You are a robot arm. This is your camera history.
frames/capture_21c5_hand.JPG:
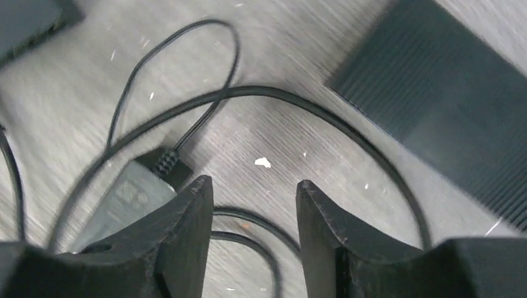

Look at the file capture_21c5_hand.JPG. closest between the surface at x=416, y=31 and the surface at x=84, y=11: The surface at x=416, y=31
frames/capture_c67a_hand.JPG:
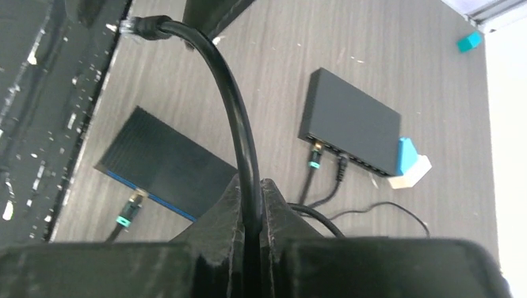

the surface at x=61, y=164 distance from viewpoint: 12in
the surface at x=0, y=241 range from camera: 11in
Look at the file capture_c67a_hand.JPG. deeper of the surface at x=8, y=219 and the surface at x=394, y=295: The surface at x=8, y=219
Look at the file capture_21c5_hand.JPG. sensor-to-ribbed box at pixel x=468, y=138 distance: 7in
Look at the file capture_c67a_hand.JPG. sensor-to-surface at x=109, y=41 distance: 13in
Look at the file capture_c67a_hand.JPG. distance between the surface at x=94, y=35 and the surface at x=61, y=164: 5in
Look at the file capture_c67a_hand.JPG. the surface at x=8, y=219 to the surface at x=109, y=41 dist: 7in
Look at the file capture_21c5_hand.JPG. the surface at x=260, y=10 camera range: 8in
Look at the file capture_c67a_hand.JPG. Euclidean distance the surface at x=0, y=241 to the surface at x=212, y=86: 10in
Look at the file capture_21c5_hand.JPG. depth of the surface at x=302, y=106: 8in
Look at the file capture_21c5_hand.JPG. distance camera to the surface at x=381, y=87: 7in
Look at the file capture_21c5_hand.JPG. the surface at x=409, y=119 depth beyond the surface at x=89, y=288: 5in
